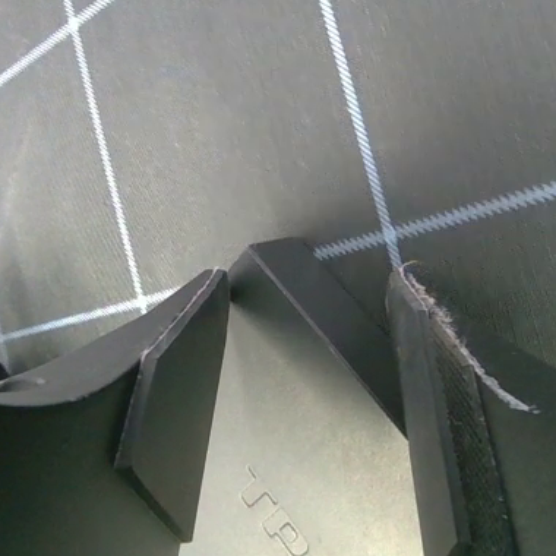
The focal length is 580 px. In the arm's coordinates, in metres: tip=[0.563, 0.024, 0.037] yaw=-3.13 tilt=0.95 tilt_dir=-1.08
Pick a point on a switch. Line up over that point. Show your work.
Switch: pixel (287, 483)
Going straight down, the gripper lands at: (307, 287)
Error right in the image: about -0.005 m
Error up in the image: about -0.053 m
Image right, in the arm's axes = (cos(yaw), sin(yaw)) = (cos(-3.13), sin(-3.13)) = (-1.000, -0.012)
Image up, in the arm's axes = (-sin(yaw), cos(yaw)) = (0.012, -1.000)
Move = error right * image right + error up * image up = -0.005 * (-1.000, -0.012) + (-0.053) * (0.012, -1.000) = (0.004, 0.053) m
Goal = tip + move = (0.563, 0.024) + (0.004, 0.053) = (0.567, 0.077) m
Distance to move = sqrt(0.004^2 + 0.053^2) = 0.053 m
Lined up to begin with (within 0.02 m)? 0.053 >= 0.02, so no
